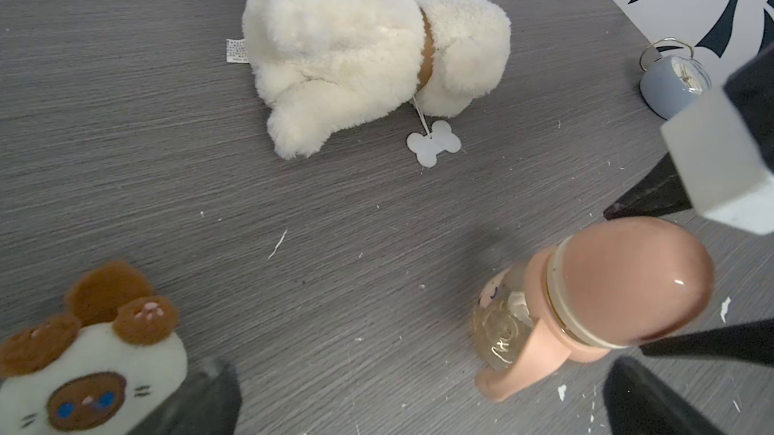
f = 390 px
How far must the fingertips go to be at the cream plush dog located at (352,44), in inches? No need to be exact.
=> 9 inches
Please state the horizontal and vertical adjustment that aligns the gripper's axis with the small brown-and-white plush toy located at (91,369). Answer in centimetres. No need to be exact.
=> 15 centimetres left and 8 centimetres down
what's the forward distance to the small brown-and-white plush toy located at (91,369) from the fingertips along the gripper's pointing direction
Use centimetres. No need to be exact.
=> 6 centimetres
